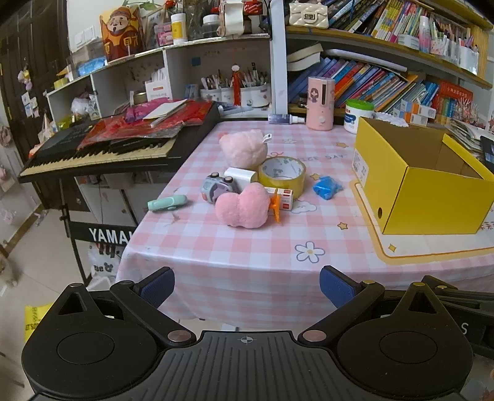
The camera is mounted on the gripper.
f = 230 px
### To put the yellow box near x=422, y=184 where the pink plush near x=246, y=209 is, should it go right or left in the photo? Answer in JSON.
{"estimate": "left"}

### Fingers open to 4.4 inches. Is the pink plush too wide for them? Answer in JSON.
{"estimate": false}

